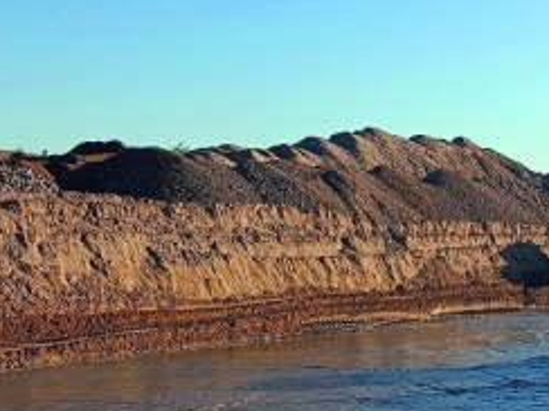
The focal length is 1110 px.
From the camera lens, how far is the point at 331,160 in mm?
50609

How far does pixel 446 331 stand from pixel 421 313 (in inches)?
135

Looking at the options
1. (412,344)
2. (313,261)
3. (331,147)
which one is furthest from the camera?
(331,147)

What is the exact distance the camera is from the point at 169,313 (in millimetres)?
26372

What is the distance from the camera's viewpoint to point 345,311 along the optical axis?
2787cm

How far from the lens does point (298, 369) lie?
18.3 metres

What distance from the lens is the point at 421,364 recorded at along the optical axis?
18.8 m

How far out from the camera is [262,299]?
29878 mm

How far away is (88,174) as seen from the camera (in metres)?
38.8

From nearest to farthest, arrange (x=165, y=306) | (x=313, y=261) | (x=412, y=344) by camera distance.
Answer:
(x=412, y=344) < (x=165, y=306) < (x=313, y=261)

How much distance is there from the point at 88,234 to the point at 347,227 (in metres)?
10.6

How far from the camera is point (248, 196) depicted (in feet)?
123

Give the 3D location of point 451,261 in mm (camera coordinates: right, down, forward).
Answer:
(6093, 1950, 37697)

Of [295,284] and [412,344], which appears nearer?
[412,344]

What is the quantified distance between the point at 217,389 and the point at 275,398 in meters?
1.21

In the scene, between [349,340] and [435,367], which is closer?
[435,367]

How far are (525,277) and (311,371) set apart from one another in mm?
22272

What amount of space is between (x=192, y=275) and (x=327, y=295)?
4335 mm

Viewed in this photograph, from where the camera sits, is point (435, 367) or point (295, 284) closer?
point (435, 367)

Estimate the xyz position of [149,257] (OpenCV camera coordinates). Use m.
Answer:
(-3.16, 1.34, 29.15)

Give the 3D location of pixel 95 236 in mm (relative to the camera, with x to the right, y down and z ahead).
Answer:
(-4402, 799, 28450)

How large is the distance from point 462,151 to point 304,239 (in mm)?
29569

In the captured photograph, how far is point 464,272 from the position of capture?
123 ft
